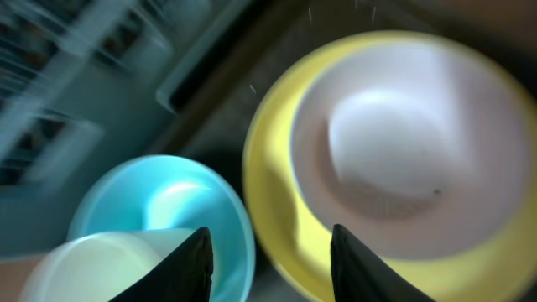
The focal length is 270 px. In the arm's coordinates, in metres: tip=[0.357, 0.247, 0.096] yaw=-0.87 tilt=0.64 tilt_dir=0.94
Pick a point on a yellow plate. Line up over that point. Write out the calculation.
Yellow plate: pixel (485, 273)
Going straight down, the gripper lands at: (292, 225)
Error right in the image ≈ 0.116 m
Error up in the image ≈ -0.025 m
Image right, in the arm's axes = (cos(yaw), sin(yaw)) = (cos(-0.87), sin(-0.87)) = (0.645, -0.764)
Image up, in the arm's axes = (-sin(yaw), cos(yaw)) = (0.764, 0.645)
Move = error right × image right + error up × image up = 0.116 × (0.645, -0.764) + (-0.025) × (0.764, 0.645) = (0.056, -0.105) m
Target = tip + move = (0.357, 0.247) + (0.056, -0.105) = (0.413, 0.142) m
Distance to move = √(0.056² + (-0.105)²) = 0.119 m
Lined up already (within 0.02 m)? 0.119 ≥ 0.02, so no
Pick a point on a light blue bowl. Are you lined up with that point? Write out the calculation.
Light blue bowl: pixel (161, 192)
Going straight down, the gripper lands at: (292, 225)
Error right in the image ≈ -0.100 m
Error up in the image ≈ 0.024 m
Image right, in the arm's axes = (cos(yaw), sin(yaw)) = (cos(-0.87), sin(-0.87)) = (0.645, -0.764)
Image up, in the arm's axes = (-sin(yaw), cos(yaw)) = (0.764, 0.645)
Move = error right × image right + error up × image up = -0.100 × (0.645, -0.764) + 0.024 × (0.764, 0.645) = (-0.046, 0.092) m
Target = tip + move = (0.357, 0.247) + (-0.046, 0.092) = (0.311, 0.339) m
Distance to move = √((-0.046)² + 0.092²) = 0.103 m
Lined up (within 0.02 m)? 0.103 ≥ 0.02, so no
